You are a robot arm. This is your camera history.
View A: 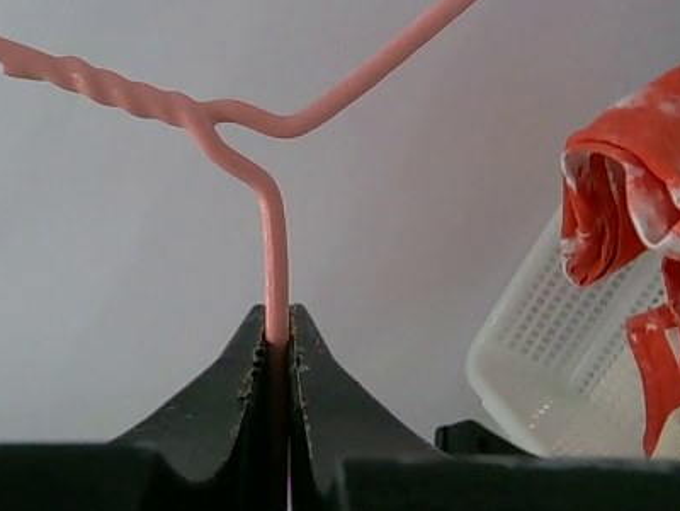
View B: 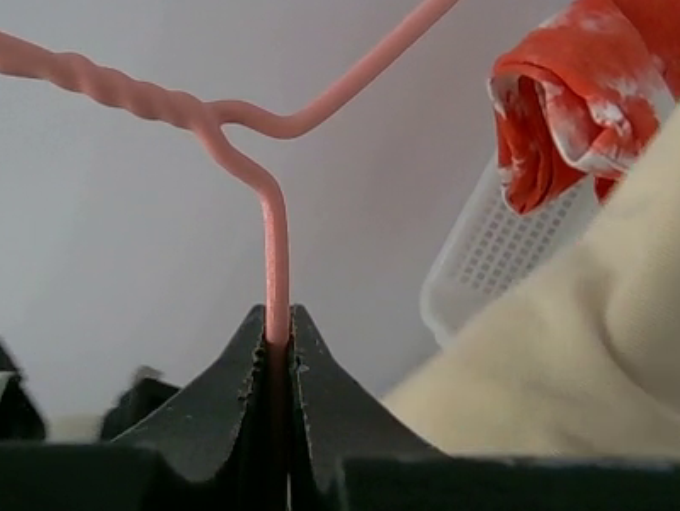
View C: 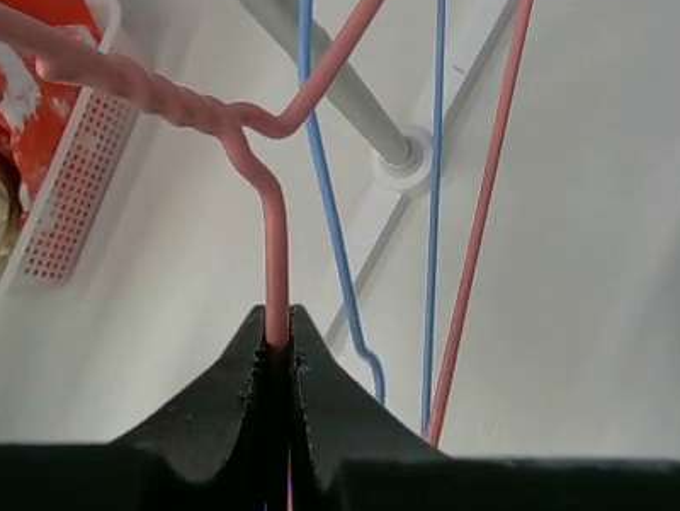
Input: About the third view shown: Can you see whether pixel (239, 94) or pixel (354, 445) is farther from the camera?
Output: pixel (239, 94)
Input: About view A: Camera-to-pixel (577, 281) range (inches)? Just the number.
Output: 21.5
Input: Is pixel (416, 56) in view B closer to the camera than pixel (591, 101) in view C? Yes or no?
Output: No
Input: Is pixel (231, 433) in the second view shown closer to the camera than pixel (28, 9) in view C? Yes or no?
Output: Yes
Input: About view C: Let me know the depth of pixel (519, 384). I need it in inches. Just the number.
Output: 20.1
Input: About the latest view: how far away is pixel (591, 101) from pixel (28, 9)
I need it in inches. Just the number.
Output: 20.9
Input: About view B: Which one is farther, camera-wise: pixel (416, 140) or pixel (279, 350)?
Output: pixel (416, 140)
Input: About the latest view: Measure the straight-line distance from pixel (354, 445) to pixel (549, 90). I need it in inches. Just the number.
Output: 20.6
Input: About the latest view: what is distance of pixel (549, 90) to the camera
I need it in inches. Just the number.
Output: 21.6
